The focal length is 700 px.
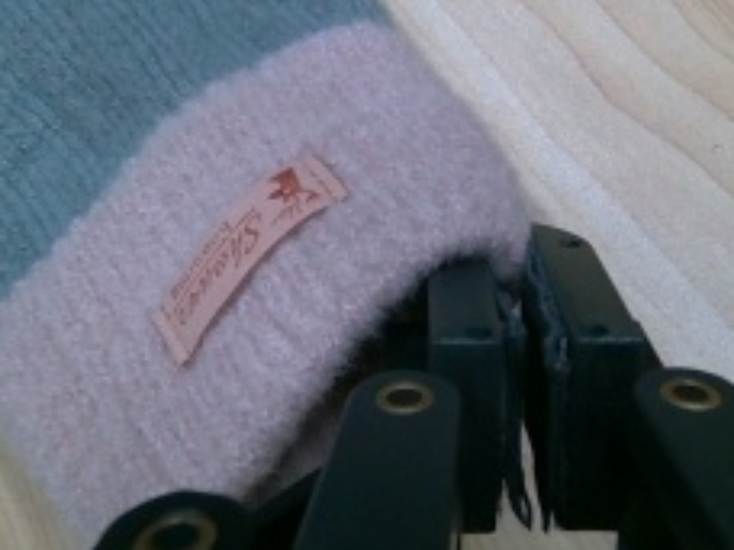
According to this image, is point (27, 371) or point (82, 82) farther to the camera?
point (82, 82)

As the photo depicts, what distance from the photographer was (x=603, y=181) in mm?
136

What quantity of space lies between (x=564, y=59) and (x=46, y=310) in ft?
0.359

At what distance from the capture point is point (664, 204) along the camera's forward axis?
0.134m

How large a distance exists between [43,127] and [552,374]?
0.326ft

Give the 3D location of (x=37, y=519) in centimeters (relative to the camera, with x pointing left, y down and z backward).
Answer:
(5.6, 4.1, -12.8)

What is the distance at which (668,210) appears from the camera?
133 mm

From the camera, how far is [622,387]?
7.3 cm

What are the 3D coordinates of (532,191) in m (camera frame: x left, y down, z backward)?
(-0.033, -0.017, -0.137)

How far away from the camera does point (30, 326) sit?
111 millimetres

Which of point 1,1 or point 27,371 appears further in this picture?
point 1,1

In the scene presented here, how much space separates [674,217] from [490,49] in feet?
0.173

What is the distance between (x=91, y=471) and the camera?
9.9 centimetres

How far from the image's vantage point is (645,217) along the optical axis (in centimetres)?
13.3

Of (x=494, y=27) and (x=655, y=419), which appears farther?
(x=494, y=27)

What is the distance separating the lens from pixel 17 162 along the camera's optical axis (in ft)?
0.407

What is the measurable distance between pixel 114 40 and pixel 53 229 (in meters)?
0.045
